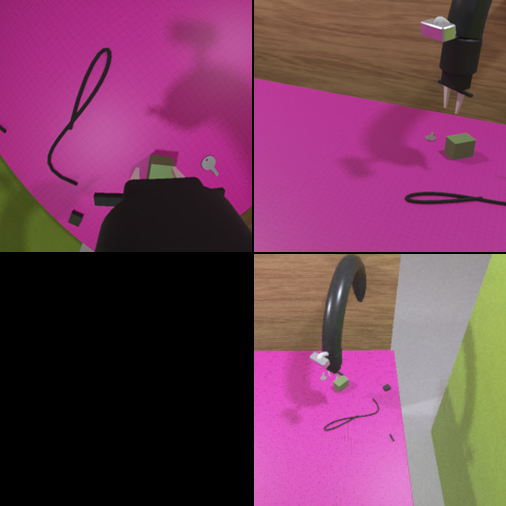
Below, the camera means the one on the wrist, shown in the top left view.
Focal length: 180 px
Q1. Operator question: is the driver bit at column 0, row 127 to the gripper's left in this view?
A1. Yes

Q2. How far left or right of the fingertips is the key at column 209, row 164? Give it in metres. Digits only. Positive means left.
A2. -0.106

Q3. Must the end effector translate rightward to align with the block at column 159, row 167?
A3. Yes

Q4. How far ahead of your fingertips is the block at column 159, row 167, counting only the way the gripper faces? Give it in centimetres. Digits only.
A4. 8.0

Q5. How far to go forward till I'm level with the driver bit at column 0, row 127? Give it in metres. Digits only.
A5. 0.119

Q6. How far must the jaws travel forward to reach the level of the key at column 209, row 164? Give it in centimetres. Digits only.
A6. 11.7

